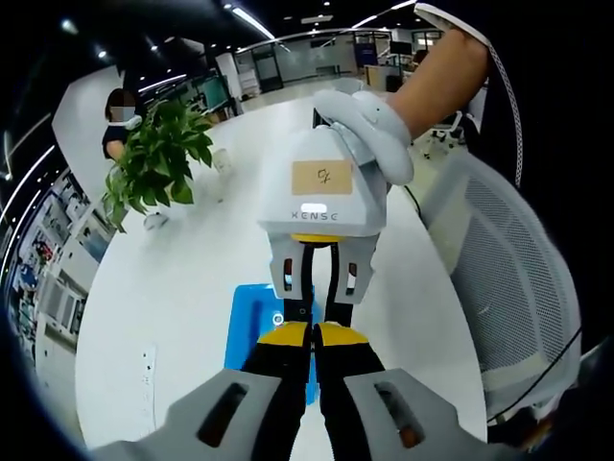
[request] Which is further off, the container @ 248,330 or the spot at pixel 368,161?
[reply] container @ 248,330
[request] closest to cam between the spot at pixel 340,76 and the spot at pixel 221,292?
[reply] spot at pixel 221,292
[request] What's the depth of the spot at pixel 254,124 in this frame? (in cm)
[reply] 104.3
